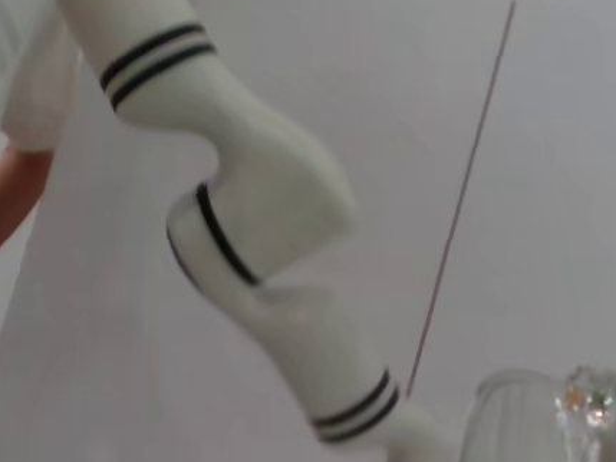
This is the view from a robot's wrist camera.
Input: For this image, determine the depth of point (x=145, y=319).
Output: 78.7 centimetres
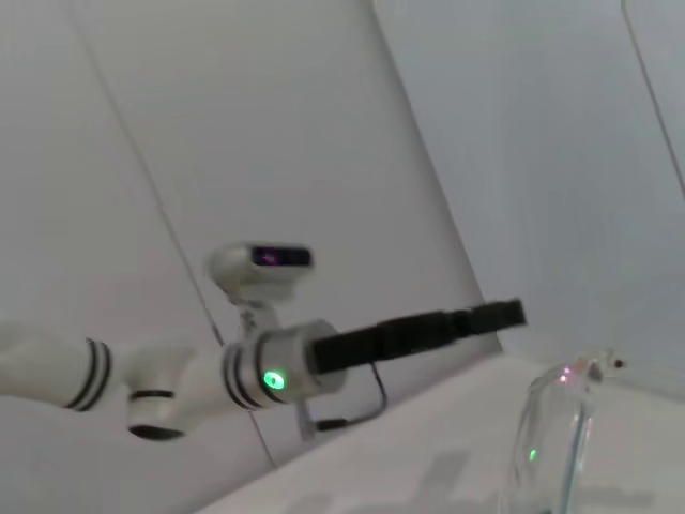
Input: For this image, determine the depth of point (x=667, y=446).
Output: 59.3 centimetres
